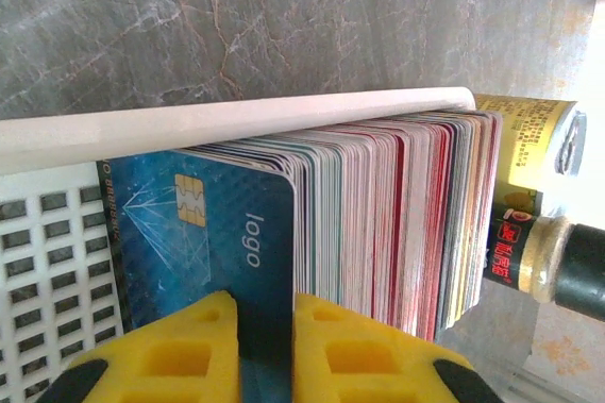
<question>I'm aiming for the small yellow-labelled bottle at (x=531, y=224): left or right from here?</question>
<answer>right</answer>
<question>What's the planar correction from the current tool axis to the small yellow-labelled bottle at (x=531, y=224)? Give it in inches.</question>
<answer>4.5 in to the right, 1.3 in down</answer>
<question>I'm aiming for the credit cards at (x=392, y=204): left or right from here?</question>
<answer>right</answer>
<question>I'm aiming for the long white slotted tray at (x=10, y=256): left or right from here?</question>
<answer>left</answer>
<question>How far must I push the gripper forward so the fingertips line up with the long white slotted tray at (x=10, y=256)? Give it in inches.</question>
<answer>0.4 in</answer>
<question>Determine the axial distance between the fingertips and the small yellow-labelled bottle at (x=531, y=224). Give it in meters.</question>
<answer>0.080 m</answer>
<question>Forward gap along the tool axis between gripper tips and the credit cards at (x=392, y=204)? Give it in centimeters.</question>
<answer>2.8 cm</answer>
